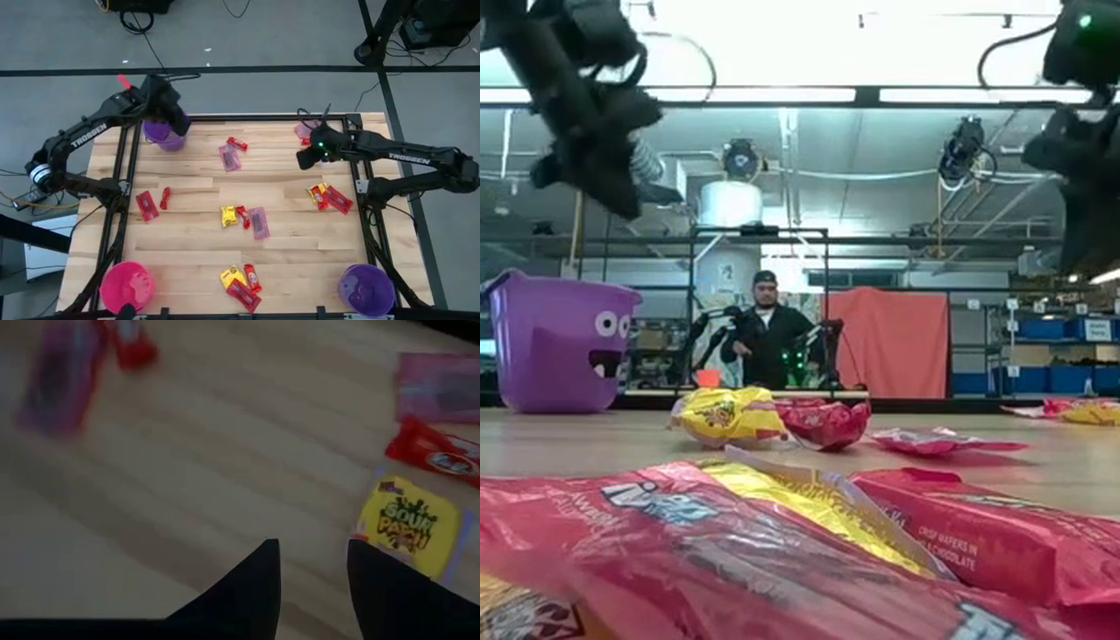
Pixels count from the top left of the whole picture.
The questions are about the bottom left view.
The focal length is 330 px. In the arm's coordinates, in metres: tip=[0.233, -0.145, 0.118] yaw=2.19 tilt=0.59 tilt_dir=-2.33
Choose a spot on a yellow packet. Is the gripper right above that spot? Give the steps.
Yellow packet: at (411, 526)
Going straight down, the gripper lands at: (324, 560)
Error right in the image ≈ 0.063 m
Error up in the image ≈ 0.023 m
Image right, in the arm's axes = (cos(yaw), sin(yaw)) = (cos(2.19), sin(2.19)) = (-0.580, 0.814)
Image up, in the arm's axes = (-sin(yaw), cos(yaw)) = (-0.814, -0.580)
Move = error right · image right + error up · image up = 0.063 · (-0.580, 0.814) + 0.023 · (-0.814, -0.580) = (-0.055, 0.038) m
Target = tip + move = (0.233, -0.145) + (-0.055, 0.038) = (0.178, -0.107) m
Distance to move = √((-0.055)² + 0.038²) = 0.067 m
Lined up (within 0.02 m)? 0.067 ≥ 0.02, so no
